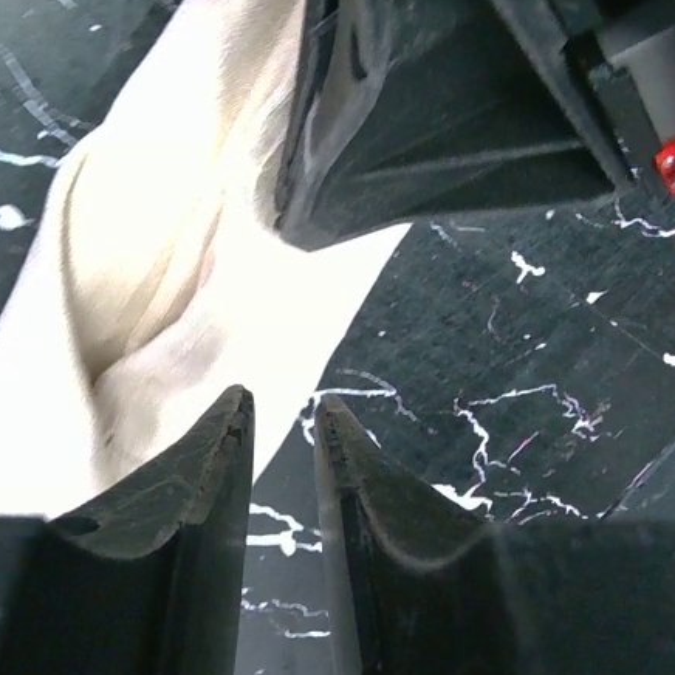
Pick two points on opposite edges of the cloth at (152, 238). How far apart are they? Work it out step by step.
Real span ~ 9.7 cm
Edges: (53, 181), (336, 345)
Apparent span = sqrt((336 - 53)**2 + (345 - 181)**2) = 327 px
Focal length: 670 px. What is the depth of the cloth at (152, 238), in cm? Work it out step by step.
Distance from the camera = focal length * real span / apparent span = 670 * 9.7 / 327 = 19.9 cm
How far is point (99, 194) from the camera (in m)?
0.172
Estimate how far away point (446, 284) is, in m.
0.223
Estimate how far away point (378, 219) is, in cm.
15.9
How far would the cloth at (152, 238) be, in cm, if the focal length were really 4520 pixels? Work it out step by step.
Distance from the camera = focal length * real span / apparent span = 4520 * 9.7 / 327 = 134.1 cm
